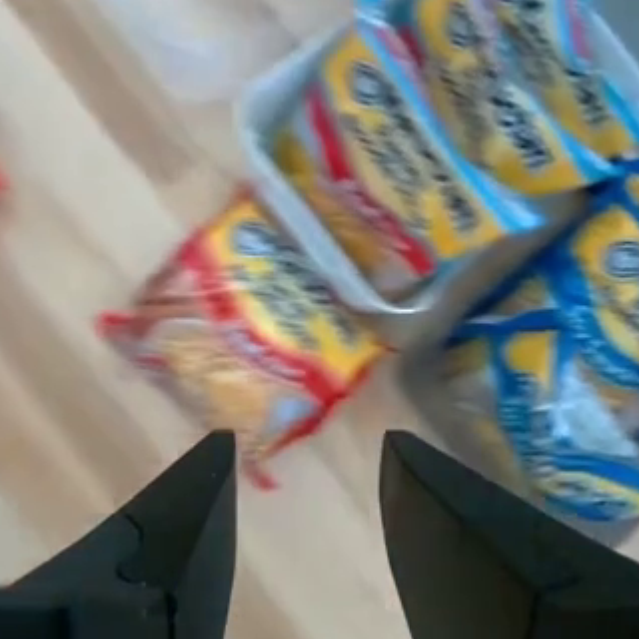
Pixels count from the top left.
EE-frame delta to the grey bin at pixel (612,476): Right: 16.0 centimetres, down: 10.7 centimetres and forward: 16.7 centimetres.
the white bin at pixel (404,266) side relative to gripper (left/right): Right.
